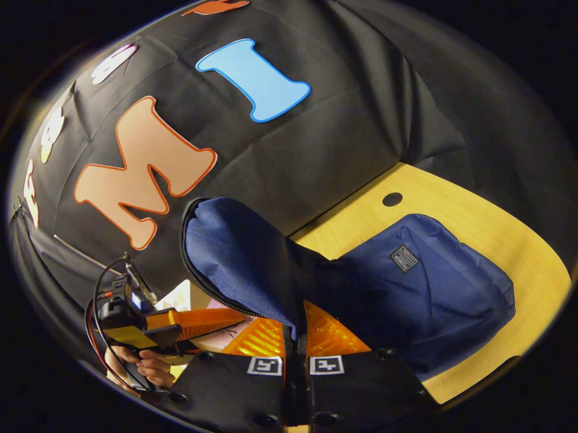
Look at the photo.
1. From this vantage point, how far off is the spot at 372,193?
48.6cm
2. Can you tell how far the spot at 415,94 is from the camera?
34.4cm
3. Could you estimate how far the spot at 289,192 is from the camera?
45.4cm
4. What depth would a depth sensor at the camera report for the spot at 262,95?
34.4cm
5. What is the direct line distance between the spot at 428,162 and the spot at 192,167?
64.9cm
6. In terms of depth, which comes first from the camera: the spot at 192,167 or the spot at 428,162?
the spot at 192,167
